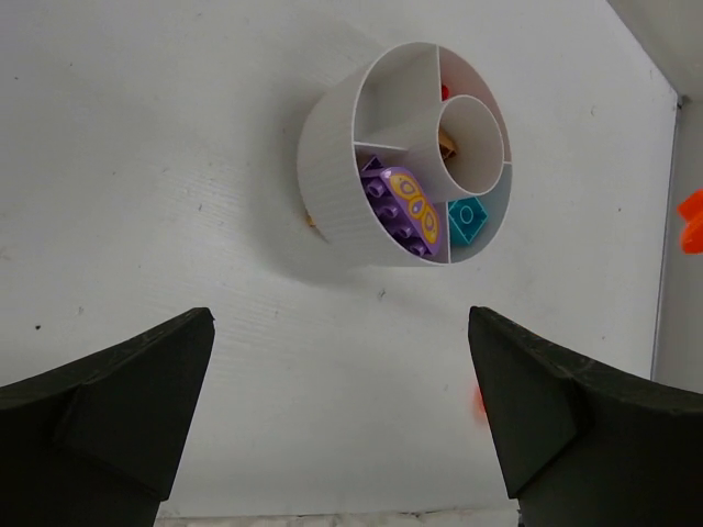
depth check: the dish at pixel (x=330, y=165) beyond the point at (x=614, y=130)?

no

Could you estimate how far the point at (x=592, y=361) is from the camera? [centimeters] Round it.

9cm

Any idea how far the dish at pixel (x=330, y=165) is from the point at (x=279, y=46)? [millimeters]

126mm

